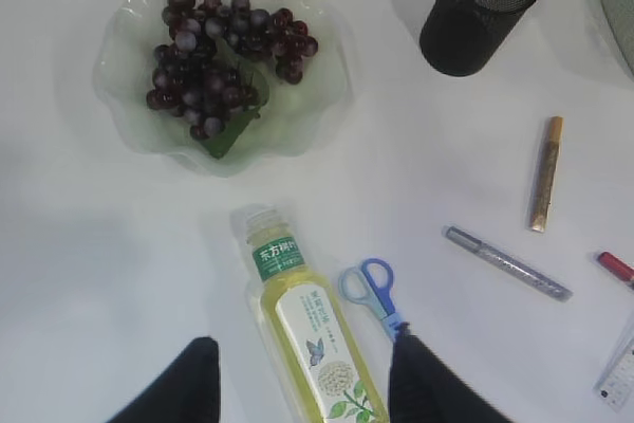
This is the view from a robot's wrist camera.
If you spun the picture half a turn, which of the scissors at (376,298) or the bottle at (343,407) would sit lower in the frame? The scissors
If you pan a magnifier downward starting at the photo's top edge, which of the bottle at (343,407) or the scissors does it pass over first? The scissors
If I slice the image with a vertical cut through the gripper, which piece, left or right, would not contain the scissors? Left
